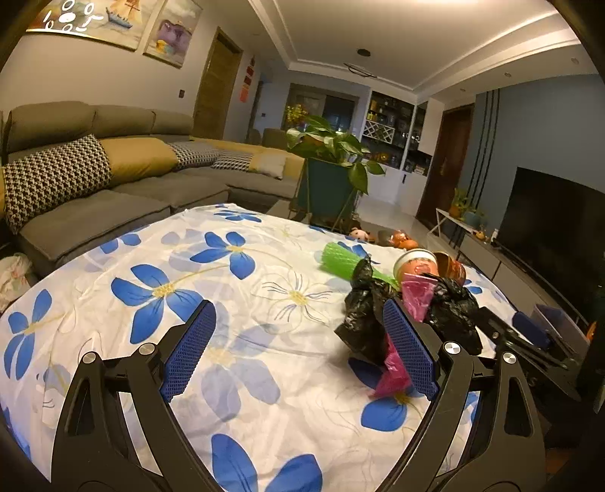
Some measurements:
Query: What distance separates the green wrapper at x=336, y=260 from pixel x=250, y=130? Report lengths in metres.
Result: About 4.693 metres, straight-line.
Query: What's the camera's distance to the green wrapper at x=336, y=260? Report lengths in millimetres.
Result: Its depth is about 319 millimetres.
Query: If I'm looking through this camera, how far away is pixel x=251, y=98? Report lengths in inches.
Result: About 144.4 inches from the camera.
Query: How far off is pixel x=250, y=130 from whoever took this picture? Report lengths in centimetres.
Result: 425.8 centimetres from the camera.
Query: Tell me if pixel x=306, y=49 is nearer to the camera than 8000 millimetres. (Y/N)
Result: Y
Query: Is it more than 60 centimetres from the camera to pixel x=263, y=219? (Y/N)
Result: N
